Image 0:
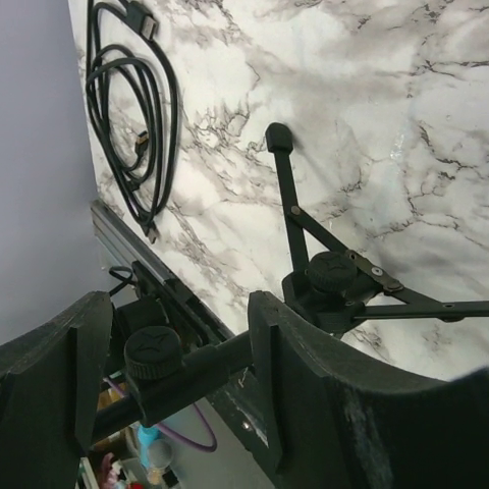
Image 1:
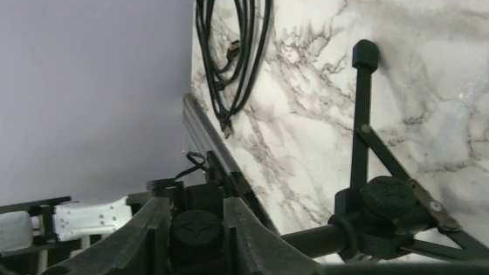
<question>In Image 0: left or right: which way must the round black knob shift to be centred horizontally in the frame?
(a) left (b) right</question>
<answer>(b)</answer>
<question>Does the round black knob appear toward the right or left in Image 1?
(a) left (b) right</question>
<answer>(b)</answer>
